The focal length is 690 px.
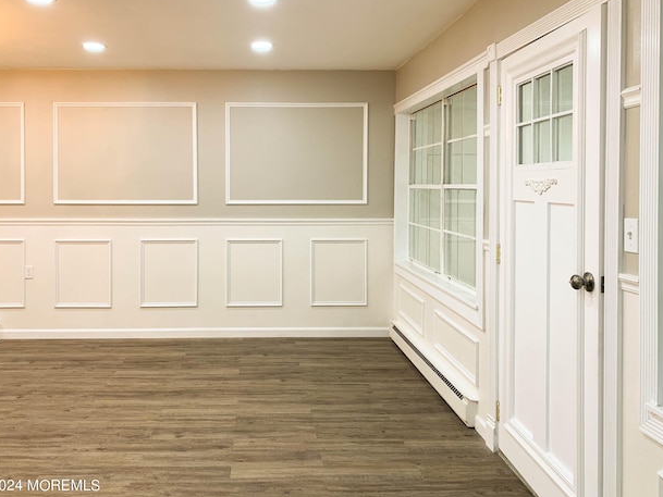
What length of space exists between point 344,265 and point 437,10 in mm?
2717

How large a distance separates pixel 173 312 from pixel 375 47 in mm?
2862

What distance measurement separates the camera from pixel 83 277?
19.9 feet

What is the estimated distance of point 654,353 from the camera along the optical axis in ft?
6.71

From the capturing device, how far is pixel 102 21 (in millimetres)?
4268

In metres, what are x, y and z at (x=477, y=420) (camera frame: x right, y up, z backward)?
(0.79, -0.93, -3.74)

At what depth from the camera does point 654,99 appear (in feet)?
6.59

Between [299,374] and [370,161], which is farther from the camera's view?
[370,161]

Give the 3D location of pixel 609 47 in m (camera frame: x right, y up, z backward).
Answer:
(0.91, 0.66, -2.28)

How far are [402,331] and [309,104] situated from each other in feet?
6.95

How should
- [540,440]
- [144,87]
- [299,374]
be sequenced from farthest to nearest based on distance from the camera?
[144,87], [299,374], [540,440]

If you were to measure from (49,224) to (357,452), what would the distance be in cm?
385

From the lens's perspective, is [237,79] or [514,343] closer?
[514,343]

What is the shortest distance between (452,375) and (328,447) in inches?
42.3

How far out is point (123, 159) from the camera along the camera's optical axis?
6.00 meters

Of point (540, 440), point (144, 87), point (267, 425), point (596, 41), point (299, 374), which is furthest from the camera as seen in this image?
point (144, 87)

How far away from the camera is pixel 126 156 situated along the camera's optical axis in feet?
19.7

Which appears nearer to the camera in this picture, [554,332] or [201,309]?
[554,332]

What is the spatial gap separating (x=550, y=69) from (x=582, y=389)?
126cm

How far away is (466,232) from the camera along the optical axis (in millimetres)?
4277

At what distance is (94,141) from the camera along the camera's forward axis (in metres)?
5.99

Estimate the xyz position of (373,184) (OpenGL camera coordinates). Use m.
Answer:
(0.38, 0.57, -6.14)

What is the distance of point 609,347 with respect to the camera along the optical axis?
2.29 meters
